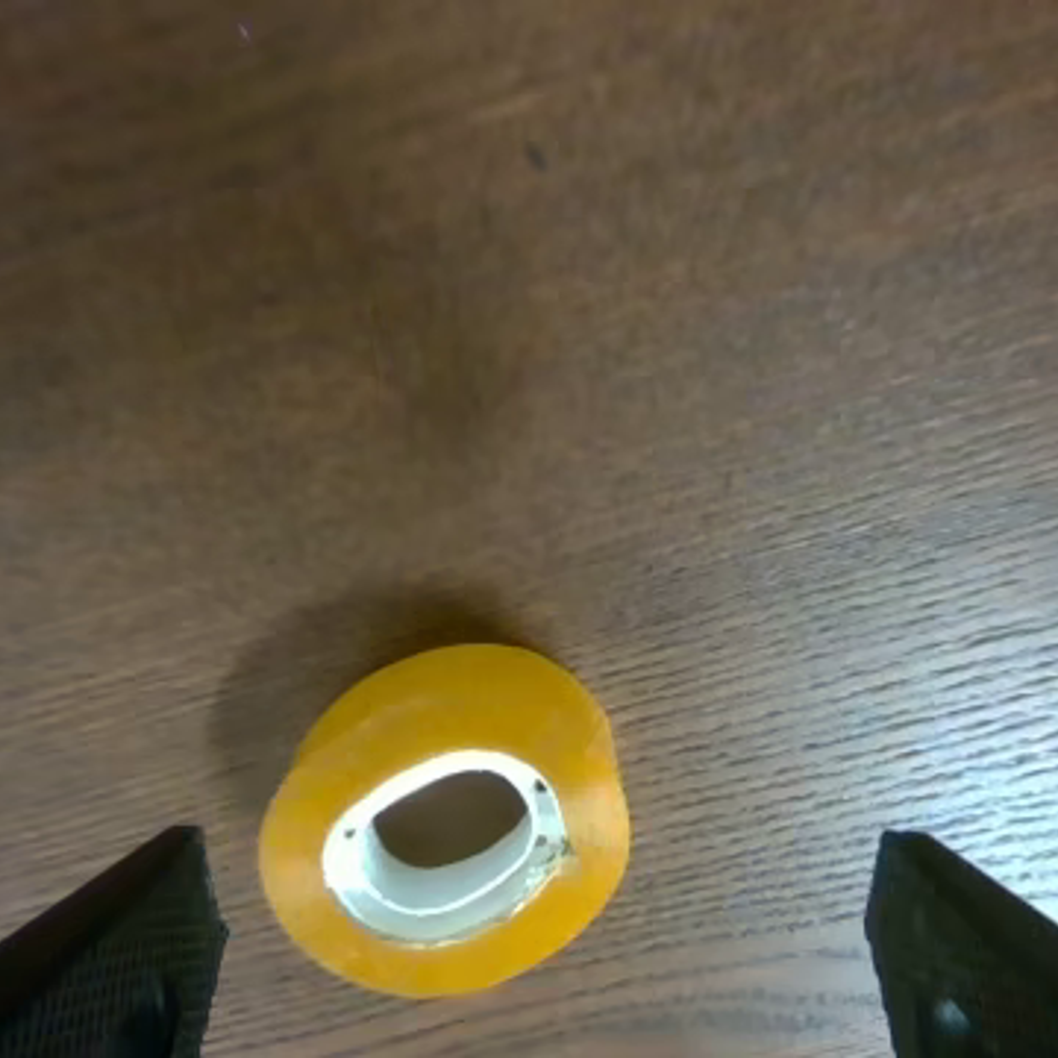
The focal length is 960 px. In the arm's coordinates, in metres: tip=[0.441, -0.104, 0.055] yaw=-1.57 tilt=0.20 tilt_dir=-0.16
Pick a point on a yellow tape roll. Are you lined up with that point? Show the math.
Yellow tape roll: pixel (418, 930)
Where the gripper would land: (539, 663)
Error right in the image ≈ -0.019 m
Error up in the image ≈ -0.042 m
Image right, in the arm's axes = (cos(yaw), sin(yaw)) = (cos(-1.57), sin(-1.57)) = (0.001, -1.000)
Image up, in the arm's axes = (-sin(yaw), cos(yaw)) = (1.000, 0.001)
Move = error right × image right + error up × image up = -0.019 × (0.001, -1.000) + (-0.042) × (1.000, 0.001) = (-0.042, 0.019) m
Goal = tip + move = (0.441, -0.104) + (-0.042, 0.019) = (0.399, -0.085) m
Distance to move = √((-0.042)² + 0.019²) = 0.046 m
Lined up (within 0.02 m)? 0.046 ≥ 0.02, so no
